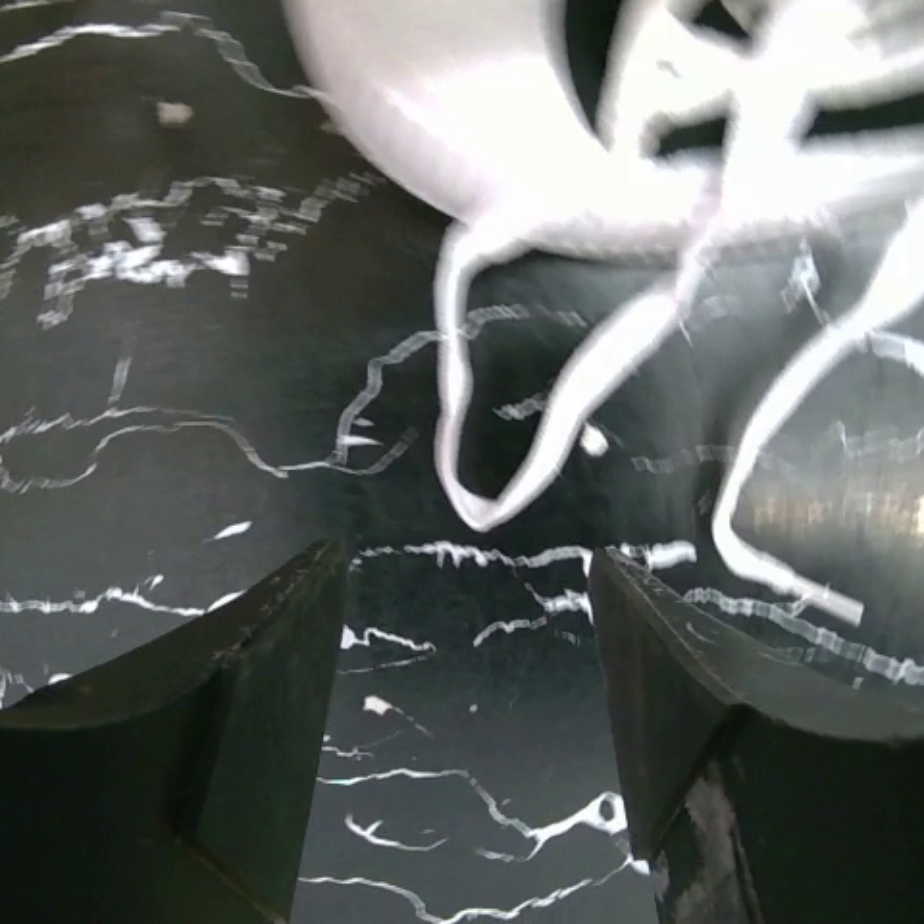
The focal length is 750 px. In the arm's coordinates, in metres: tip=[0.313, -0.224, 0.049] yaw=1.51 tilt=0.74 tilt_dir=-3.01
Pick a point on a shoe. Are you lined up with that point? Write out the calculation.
Shoe: at (455, 118)
Spot straight below the gripper: (494, 527)
Error right in the picture ≈ -0.002 m
Error up in the picture ≈ 0.082 m
Picture right, in the arm's axes = (cos(yaw), sin(yaw)) = (cos(1.51), sin(1.51)) = (0.061, 0.998)
Picture up, in the arm's axes = (-sin(yaw), cos(yaw)) = (-0.998, 0.061)
Move = error right × picture right + error up × picture up = -0.002 × (0.061, 0.998) + 0.082 × (-0.998, 0.061) = (-0.082, 0.003) m
Target = tip + move = (0.313, -0.224) + (-0.082, 0.003) = (0.231, -0.221) m
Length of the move = √((-0.082)² + 0.003²) = 0.082 m
Lined up (within 0.02 m)? 0.082 ≥ 0.02, so no
